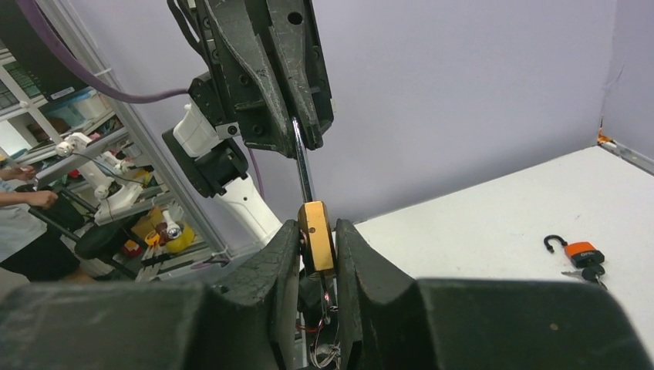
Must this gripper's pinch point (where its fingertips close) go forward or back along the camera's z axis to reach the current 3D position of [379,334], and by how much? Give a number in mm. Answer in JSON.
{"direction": "back", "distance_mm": 101}

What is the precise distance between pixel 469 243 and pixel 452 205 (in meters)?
0.13

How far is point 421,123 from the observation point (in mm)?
790

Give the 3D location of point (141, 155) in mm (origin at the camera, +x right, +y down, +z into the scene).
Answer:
(-522, -83, 949)

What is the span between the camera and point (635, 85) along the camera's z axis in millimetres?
722

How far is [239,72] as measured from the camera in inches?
7.58

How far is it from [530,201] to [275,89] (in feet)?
2.53

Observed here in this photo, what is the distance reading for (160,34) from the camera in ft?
2.05

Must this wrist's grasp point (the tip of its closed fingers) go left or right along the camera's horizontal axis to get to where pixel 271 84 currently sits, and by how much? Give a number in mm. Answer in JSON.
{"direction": "left", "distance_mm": 22}

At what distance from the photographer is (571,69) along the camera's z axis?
0.76 metres

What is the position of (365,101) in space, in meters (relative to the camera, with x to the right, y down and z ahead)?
(0.090, -0.185, 0.747)

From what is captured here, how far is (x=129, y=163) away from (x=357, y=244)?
1379 millimetres

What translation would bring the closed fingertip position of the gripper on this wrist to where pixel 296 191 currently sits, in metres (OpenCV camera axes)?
(-0.069, 0.000, 0.707)

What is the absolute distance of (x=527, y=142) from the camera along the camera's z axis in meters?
0.85

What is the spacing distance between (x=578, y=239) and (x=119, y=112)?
937 millimetres

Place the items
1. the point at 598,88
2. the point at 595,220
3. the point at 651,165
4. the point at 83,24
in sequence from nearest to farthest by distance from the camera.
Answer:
1. the point at 83,24
2. the point at 595,220
3. the point at 651,165
4. the point at 598,88

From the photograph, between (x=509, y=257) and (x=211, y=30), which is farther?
(x=509, y=257)

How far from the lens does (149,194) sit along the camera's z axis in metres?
1.35

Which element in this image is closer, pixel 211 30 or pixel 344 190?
pixel 211 30

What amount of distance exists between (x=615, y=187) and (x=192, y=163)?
33.32 inches

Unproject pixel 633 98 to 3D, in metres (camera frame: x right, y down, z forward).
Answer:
(0.687, -0.192, 0.735)

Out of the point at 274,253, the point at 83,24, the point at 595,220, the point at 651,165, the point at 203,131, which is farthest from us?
the point at 651,165

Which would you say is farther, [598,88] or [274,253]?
[598,88]

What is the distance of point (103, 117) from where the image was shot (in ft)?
8.64

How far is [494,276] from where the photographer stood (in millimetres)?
630

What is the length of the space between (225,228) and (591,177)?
0.89m

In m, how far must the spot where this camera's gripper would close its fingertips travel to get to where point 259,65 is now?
0.08
